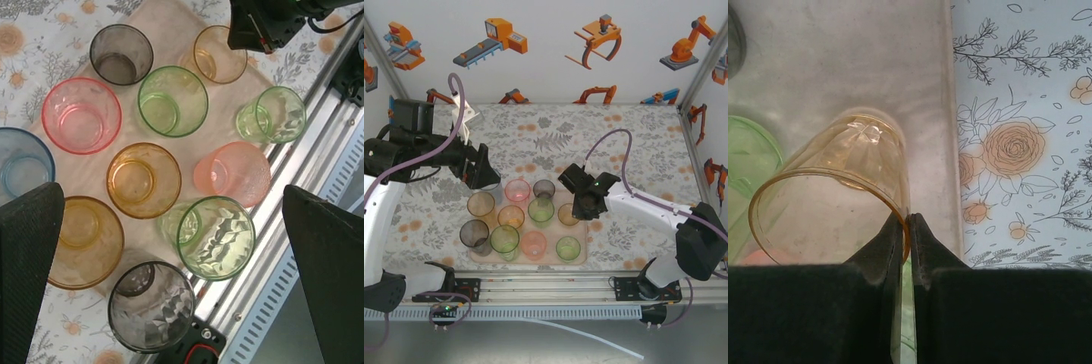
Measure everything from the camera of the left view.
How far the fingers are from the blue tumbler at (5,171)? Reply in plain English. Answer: From the fingertips, the distance to the blue tumbler at (5,171) comes to 10.5 in.
